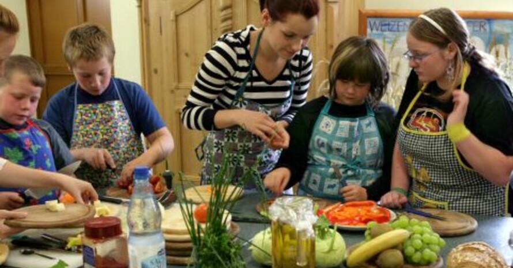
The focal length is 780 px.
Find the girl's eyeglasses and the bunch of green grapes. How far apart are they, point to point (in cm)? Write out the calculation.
Girl's eyeglasses: at (417, 56), depth ≈ 232.9 cm
Bunch of green grapes: at (417, 241), depth ≈ 183.9 cm
Offset in the image plane ≈ 49.2 cm
Depth offset = 232.9 − 183.9 = 49.0 cm
Total distance = √(offset in the image plane² + depth offset²) = √(49.2² + 49.0²) = 69.4 cm
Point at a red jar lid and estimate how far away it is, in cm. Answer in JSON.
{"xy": [102, 227], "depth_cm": 172.0}
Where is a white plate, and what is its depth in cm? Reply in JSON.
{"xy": [365, 226], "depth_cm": 207.2}
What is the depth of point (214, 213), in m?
1.651
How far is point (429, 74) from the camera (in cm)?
232.2
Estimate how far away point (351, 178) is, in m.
2.459
